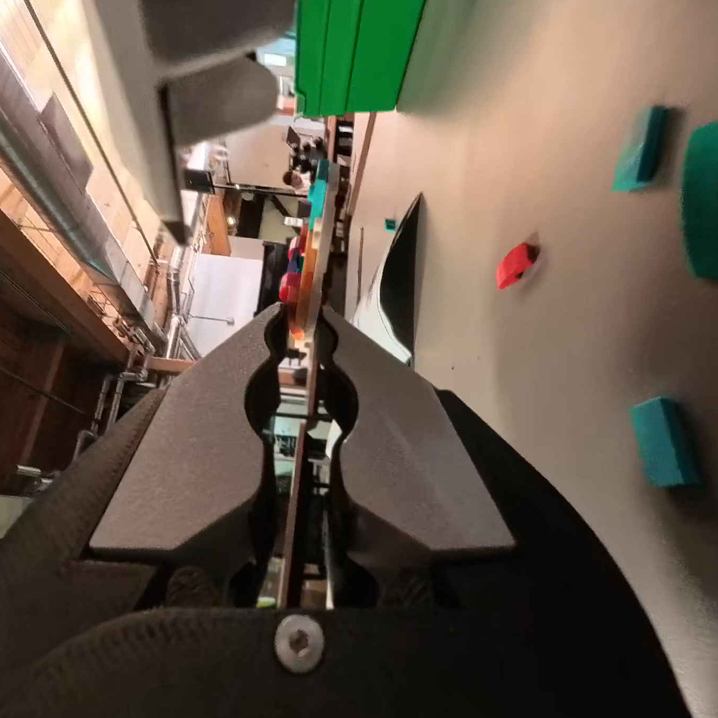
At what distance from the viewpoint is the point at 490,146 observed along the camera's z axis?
18.9 cm

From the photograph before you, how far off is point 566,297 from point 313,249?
7.1 centimetres

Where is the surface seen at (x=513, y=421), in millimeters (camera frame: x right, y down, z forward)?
(49, 20, 148)

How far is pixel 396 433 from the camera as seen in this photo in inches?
3.39

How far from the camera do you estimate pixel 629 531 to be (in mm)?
97

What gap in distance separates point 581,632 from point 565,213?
0.359ft

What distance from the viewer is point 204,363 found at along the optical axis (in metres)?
0.100

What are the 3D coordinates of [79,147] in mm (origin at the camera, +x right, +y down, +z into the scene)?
(-2155, -1629, 2983)

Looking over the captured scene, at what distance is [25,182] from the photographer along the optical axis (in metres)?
2.637

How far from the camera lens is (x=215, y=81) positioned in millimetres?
157

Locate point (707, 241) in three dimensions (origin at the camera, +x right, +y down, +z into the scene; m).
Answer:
(0.057, -0.020, 0.079)

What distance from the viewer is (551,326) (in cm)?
13.2

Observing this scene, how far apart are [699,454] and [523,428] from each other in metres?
0.058

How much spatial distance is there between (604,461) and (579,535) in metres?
0.040

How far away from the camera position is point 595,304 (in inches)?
4.49

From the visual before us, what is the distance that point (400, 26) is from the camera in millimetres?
359

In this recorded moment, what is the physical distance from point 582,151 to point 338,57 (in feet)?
1.087

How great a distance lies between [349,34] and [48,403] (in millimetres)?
4897
